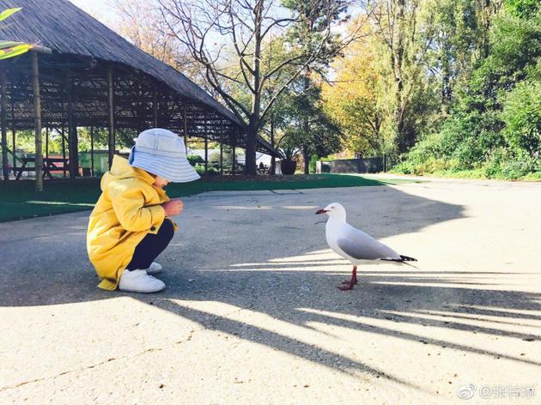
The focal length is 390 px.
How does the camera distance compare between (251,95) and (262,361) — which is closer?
(262,361)

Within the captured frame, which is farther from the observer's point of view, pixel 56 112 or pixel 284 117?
pixel 284 117

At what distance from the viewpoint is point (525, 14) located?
18.9 m

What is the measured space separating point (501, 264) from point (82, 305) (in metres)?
3.48

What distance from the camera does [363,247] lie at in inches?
114

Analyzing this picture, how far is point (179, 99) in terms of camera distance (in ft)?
54.9

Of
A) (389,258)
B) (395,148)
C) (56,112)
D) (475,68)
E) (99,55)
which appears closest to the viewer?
(389,258)

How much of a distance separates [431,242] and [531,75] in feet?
65.0

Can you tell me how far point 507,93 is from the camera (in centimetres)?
2114

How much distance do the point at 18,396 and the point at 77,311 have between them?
0.93 metres

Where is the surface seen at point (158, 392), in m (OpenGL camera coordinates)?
(-0.46, -0.78, -1.61)

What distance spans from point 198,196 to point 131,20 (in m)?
26.8

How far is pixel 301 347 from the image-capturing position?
6.54 ft

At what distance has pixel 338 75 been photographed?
35.9m

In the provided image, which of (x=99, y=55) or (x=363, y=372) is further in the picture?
(x=99, y=55)

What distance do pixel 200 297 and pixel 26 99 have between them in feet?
60.7

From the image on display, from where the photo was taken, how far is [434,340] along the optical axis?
2.08 m

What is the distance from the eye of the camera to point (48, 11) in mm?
10750

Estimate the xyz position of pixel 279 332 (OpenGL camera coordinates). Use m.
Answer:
(0.05, -0.72, -2.17)

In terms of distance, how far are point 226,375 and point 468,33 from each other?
29657mm

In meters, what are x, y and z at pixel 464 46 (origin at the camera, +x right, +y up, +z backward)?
(12.83, 10.33, -25.88)

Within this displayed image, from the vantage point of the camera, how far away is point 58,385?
65.1 inches

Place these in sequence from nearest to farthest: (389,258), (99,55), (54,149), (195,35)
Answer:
(389,258), (99,55), (195,35), (54,149)
